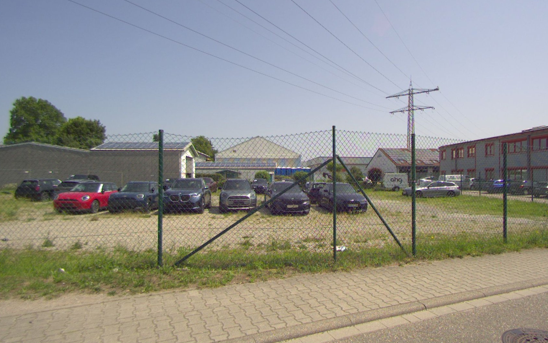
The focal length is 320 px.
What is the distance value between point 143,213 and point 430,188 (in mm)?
22427

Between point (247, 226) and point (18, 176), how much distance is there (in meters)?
37.7

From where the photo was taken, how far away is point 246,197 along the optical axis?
1541cm

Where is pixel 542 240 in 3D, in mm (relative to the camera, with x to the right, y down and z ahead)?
(5648, 1394, 6452)

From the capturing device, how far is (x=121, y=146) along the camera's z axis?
3790cm

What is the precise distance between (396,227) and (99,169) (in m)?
35.7

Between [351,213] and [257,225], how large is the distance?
519 centimetres

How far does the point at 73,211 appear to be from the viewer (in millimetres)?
15170

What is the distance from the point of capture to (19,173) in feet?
121

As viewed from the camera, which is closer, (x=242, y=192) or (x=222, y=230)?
(x=222, y=230)

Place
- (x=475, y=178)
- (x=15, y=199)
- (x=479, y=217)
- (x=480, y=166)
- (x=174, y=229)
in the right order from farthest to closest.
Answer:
(x=480, y=166) → (x=475, y=178) → (x=15, y=199) → (x=479, y=217) → (x=174, y=229)

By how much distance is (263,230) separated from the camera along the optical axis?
10410 millimetres

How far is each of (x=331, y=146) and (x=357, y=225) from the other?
23.2ft

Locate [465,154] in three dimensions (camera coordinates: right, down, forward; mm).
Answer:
(28331, -2370, 45815)

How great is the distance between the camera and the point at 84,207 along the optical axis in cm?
1515

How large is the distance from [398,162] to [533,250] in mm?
70067

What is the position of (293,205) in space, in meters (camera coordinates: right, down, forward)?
(0.92, 1.54, 15.02)

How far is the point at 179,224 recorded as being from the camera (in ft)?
37.0

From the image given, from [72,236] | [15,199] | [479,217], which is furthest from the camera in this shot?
[15,199]

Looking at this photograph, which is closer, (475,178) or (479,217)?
(479,217)

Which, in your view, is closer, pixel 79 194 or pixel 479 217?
pixel 479 217

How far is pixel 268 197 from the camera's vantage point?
4716mm

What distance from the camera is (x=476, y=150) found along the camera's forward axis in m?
43.6
